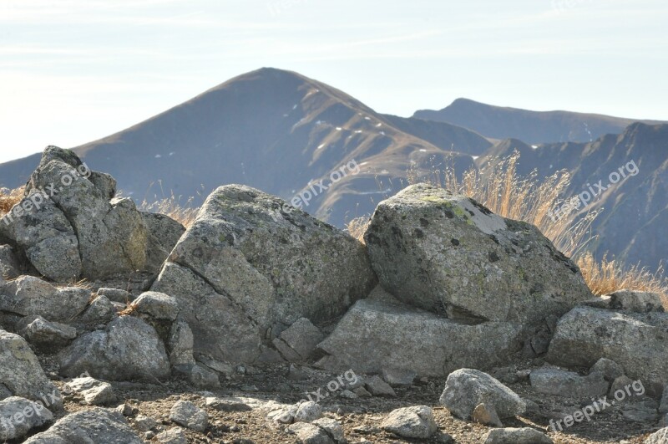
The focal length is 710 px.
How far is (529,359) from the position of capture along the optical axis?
28.7 ft

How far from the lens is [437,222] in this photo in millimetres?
9172

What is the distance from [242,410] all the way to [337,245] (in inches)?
142

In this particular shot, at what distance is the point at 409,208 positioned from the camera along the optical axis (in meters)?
9.27

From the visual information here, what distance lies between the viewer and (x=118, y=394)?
6.64 metres

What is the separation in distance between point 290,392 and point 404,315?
1.87 metres

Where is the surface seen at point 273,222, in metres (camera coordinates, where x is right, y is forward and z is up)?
(-0.81, 9.48, -0.01)

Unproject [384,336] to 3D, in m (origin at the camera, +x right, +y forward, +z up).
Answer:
(0.60, 8.52, -1.37)

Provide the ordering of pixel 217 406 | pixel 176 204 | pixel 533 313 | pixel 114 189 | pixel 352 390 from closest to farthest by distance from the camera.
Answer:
pixel 217 406, pixel 352 390, pixel 533 313, pixel 114 189, pixel 176 204

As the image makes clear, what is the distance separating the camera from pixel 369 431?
6297 mm

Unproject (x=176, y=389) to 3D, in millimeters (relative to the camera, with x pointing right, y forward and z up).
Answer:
(-1563, 7074, -1659)

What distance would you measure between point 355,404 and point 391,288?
2494mm

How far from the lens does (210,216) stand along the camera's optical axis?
9195 millimetres

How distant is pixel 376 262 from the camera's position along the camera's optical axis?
9.66m

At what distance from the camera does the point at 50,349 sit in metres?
7.21

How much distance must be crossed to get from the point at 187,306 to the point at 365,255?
2.68m

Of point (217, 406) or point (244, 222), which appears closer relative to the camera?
point (217, 406)

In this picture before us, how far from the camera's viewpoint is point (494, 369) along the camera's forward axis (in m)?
8.50

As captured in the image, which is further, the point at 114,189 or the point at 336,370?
the point at 114,189

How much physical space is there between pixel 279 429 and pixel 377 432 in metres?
0.87

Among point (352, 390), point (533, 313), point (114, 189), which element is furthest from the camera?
point (114, 189)

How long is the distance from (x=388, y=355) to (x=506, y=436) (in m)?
2.52

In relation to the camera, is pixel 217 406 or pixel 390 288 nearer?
pixel 217 406
